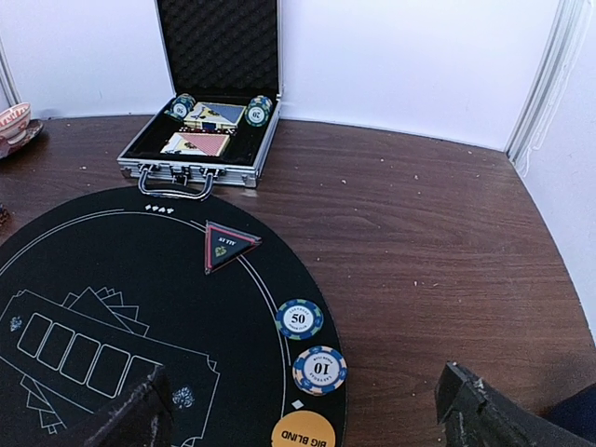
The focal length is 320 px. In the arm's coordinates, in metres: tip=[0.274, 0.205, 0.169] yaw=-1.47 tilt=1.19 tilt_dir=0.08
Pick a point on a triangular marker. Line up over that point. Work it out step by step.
Triangular marker: pixel (226, 242)
Spot straight below the gripper: (299, 435)
Error right in the image ≈ -0.077 m
Error up in the image ≈ 0.191 m
Image right, in the arm's axes = (cos(yaw), sin(yaw)) = (cos(-1.47), sin(-1.47)) = (0.101, -0.995)
Image up, in the arm's axes = (-sin(yaw), cos(yaw)) = (0.995, 0.101)
Move = error right × image right + error up × image up = -0.077 × (0.101, -0.995) + 0.191 × (0.995, 0.101) = (0.182, 0.096) m
Target = tip + move = (0.274, 0.205) + (0.182, 0.096) = (0.456, 0.301) m
Length of the move = √(0.182² + 0.096²) = 0.206 m
Already lined up (within 0.02 m)? 0.206 ≥ 0.02, so no
